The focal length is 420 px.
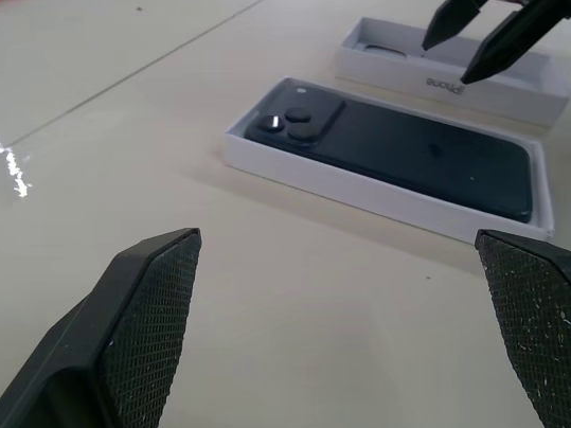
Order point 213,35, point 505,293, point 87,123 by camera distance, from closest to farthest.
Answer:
point 505,293
point 87,123
point 213,35

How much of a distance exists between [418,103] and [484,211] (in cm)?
15.0

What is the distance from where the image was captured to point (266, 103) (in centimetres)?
25.7

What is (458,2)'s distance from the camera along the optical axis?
1.040 ft

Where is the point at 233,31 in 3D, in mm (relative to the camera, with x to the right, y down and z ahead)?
(-50, -179, 404)

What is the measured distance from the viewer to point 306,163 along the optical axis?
218mm

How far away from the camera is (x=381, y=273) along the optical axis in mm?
187

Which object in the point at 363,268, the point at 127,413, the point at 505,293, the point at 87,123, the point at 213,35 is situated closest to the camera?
the point at 127,413

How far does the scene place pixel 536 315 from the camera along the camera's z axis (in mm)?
76

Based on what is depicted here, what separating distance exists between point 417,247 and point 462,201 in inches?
1.27

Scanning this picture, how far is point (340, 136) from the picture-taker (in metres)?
0.235

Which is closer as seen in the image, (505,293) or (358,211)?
(505,293)

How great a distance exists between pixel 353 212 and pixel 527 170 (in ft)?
0.337

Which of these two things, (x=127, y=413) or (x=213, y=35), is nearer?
(x=127, y=413)

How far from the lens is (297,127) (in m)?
0.233

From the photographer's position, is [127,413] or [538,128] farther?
[538,128]

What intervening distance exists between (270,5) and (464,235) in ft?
1.243

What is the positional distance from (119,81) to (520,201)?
0.276 meters

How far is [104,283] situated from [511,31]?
11.69 inches

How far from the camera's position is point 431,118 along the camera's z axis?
264mm

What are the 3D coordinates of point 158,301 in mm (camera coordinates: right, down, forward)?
(-23, 16, 77)

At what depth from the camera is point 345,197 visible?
221 millimetres

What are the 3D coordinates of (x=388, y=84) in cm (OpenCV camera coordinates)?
(8.3, -10.5, 33.2)
